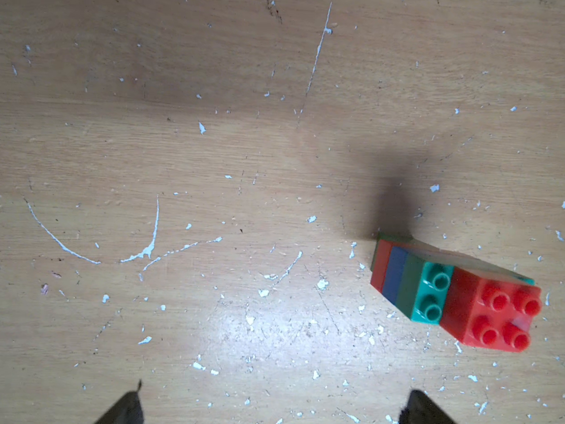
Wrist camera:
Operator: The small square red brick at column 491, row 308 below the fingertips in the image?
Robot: no
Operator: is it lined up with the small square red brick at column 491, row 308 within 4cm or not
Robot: no
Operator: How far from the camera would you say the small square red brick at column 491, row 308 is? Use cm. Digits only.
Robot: 13.8
